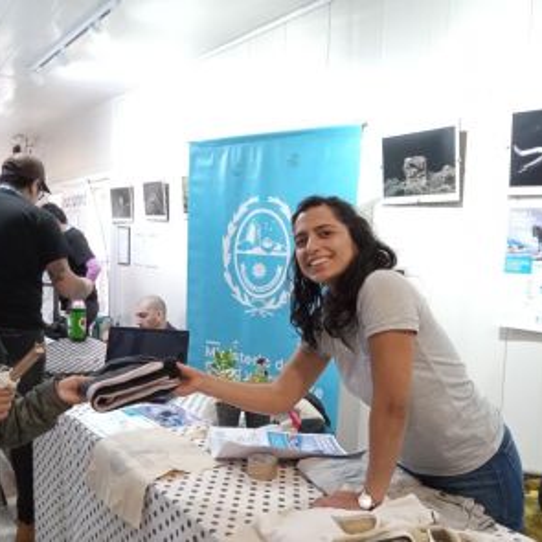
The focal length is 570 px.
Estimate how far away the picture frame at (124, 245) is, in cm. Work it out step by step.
Edge pixels: (123, 225), (123, 265)
Actual size ~ 32.6 cm
Size in pixels = 265 - 225 = 40 px
Distance from the camera = focal length * actual size / size in pixels = 570 * 32.6 / 40 = 464.6 cm
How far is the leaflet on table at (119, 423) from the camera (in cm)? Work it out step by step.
Edge pixels: (66, 414), (160, 426)
Actual size ~ 28.3 cm
Size in pixels = sqrt((160 - 66)**2 + (426 - 414)**2) = 95 px
Distance from the camera = focal length * actual size / size in pixels = 570 * 28.3 / 95 = 169.8 cm
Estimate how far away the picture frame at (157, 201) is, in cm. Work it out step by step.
Edge pixels: (155, 181), (155, 220)
Actual size ~ 27.9 cm
Size in pixels = 220 - 181 = 39 px
Distance from the camera = focal length * actual size / size in pixels = 570 * 27.9 / 39 = 407.8 cm
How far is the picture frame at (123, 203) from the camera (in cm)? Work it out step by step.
Edge pixels: (122, 186), (122, 221)
Actual size ~ 27.9 cm
Size in pixels = 221 - 186 = 35 px
Distance from the camera = focal length * actual size / size in pixels = 570 * 27.9 / 35 = 454.4 cm
